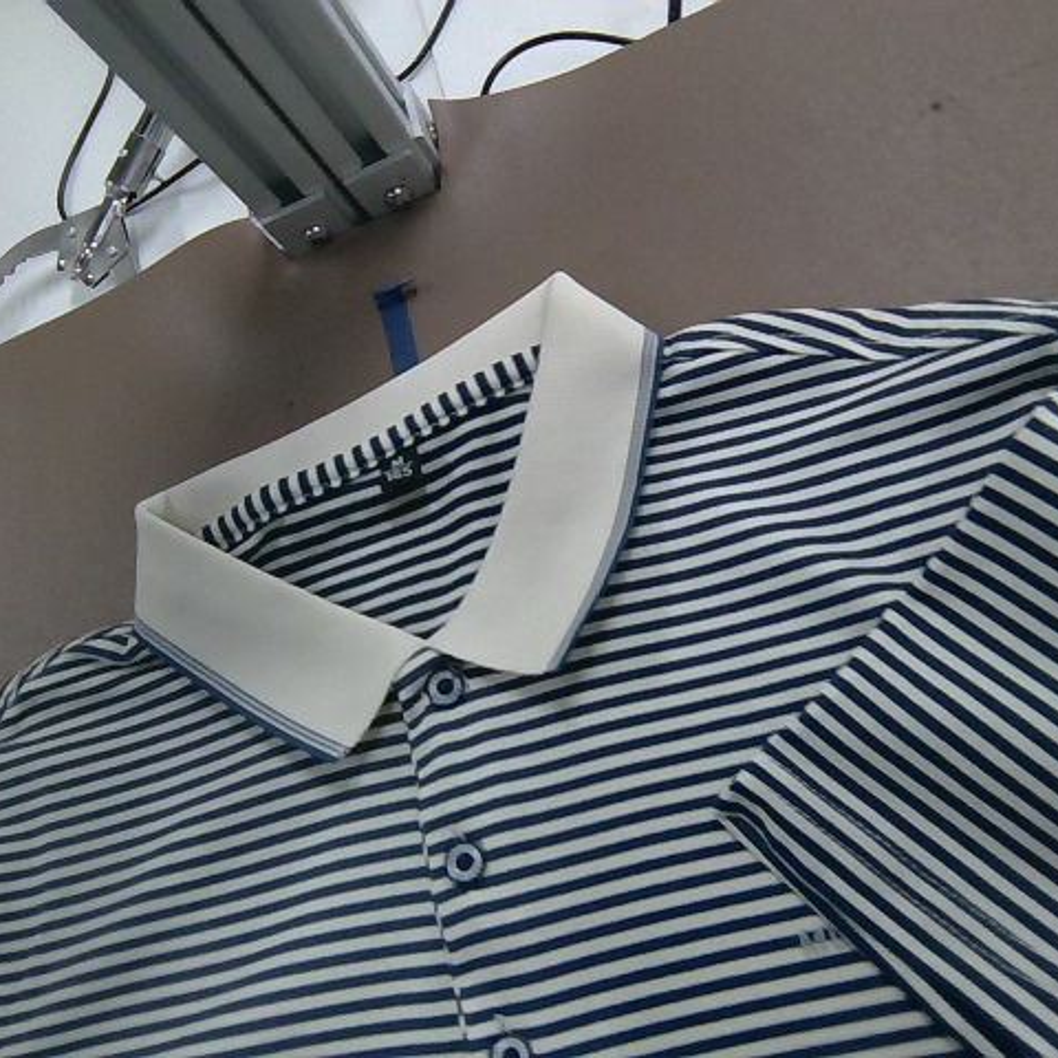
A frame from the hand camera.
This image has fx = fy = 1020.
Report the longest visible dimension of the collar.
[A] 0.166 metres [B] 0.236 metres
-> [A]
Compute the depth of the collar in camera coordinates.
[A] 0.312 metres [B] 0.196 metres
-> [A]
